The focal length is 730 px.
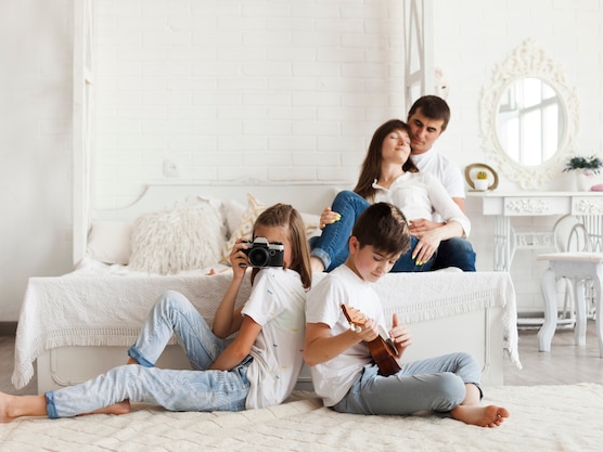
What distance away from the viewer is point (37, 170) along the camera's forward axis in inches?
153

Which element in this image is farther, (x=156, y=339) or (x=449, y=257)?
(x=449, y=257)

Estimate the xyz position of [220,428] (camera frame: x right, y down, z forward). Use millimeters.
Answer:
(-225, 564, 2029)

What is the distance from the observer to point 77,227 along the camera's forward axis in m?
3.50

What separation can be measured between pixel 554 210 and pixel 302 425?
2.45m

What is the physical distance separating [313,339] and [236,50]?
2.34 m

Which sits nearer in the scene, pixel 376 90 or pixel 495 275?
pixel 495 275

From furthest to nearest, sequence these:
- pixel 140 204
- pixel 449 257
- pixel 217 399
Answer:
pixel 140 204, pixel 449 257, pixel 217 399

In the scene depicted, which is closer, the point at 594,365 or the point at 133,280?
the point at 133,280

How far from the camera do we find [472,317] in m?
2.52

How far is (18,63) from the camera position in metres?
3.88

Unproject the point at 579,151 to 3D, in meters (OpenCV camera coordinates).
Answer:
(1.64, -0.44, 4.36)

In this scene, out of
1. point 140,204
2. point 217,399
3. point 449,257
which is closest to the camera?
point 217,399

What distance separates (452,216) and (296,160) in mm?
1424

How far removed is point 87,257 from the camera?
355 cm

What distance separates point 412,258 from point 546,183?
6.58 feet

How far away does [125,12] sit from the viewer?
3952 millimetres

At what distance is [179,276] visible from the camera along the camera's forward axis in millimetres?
2451

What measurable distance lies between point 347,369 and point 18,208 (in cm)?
242

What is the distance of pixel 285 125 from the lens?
159 inches

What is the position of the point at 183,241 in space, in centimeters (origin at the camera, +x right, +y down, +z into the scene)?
(-56, 7, 349)

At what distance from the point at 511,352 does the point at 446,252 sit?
0.44m

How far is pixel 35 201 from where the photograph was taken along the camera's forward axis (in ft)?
12.7
